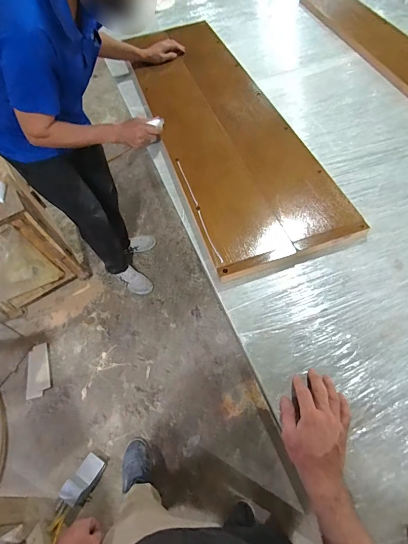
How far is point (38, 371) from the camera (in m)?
1.514
